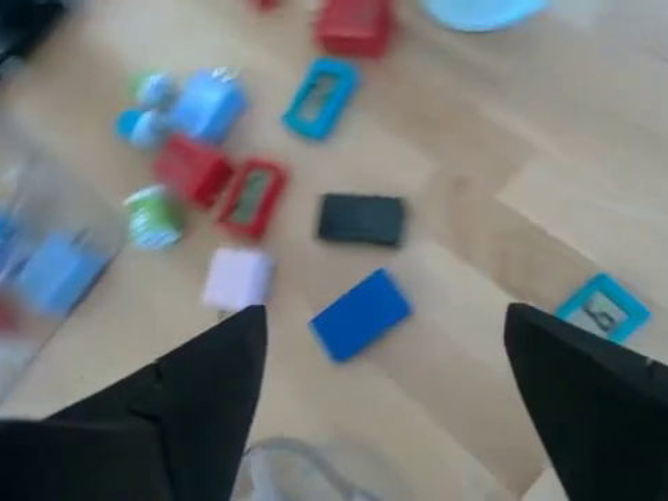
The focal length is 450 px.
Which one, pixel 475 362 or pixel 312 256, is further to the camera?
pixel 312 256

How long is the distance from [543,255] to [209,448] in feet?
0.878

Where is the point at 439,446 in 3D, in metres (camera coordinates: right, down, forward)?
(0.066, 0.123, 0.281)

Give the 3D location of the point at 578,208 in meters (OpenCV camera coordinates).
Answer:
(0.160, -0.028, 0.290)

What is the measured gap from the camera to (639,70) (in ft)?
0.982

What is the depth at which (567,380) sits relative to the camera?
8.1 centimetres

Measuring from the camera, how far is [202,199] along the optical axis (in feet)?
1.219

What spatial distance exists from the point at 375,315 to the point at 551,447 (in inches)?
8.45

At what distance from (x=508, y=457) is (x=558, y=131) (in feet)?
0.711

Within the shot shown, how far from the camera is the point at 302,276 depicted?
342 mm

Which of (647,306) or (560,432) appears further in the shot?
(647,306)

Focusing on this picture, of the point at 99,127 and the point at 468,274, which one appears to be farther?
the point at 99,127

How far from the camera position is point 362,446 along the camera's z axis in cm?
29.6

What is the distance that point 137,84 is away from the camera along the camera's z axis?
1.359 feet

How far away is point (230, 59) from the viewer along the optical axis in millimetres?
423

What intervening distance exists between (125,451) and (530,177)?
0.308 meters

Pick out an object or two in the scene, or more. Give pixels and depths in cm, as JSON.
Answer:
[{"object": "pink block", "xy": [237, 279], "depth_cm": 33.0}, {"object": "blue block", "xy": [361, 313], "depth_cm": 30.4}, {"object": "teal clip", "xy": [322, 96], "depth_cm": 36.4}, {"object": "black block", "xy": [361, 220], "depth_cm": 32.1}]

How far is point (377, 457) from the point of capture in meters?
0.291
